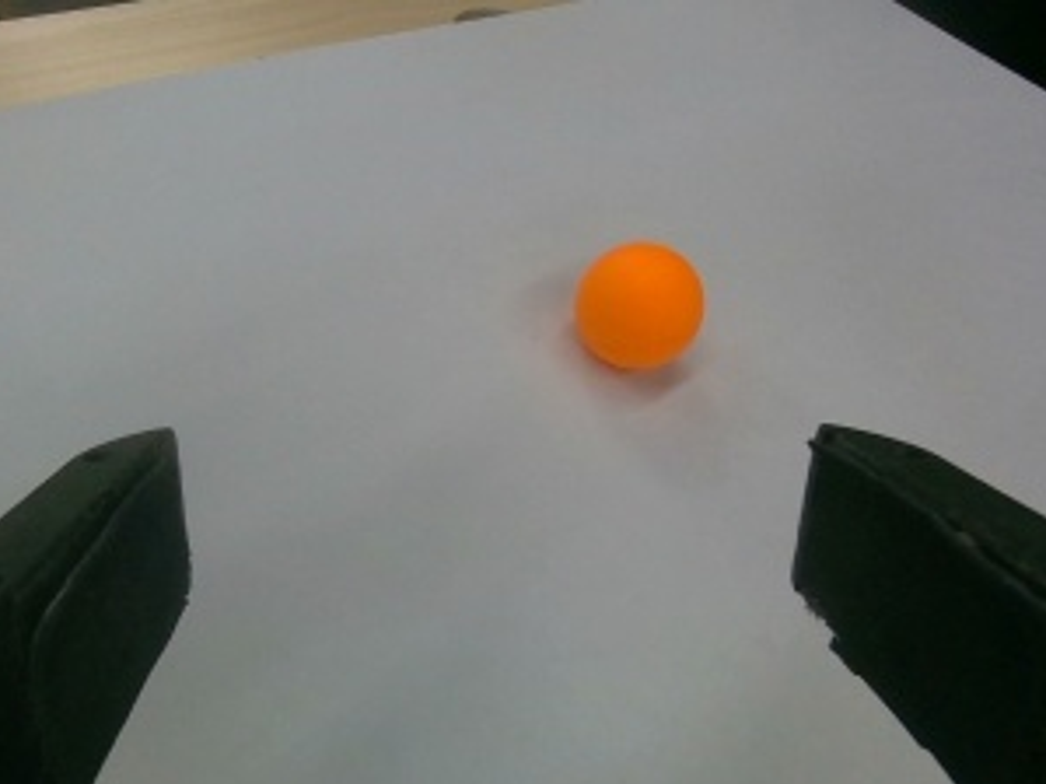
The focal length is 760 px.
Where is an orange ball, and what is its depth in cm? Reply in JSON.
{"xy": [641, 292], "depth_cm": 22.5}
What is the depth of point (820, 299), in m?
0.285
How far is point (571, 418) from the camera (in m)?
0.233
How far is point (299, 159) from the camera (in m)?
0.287
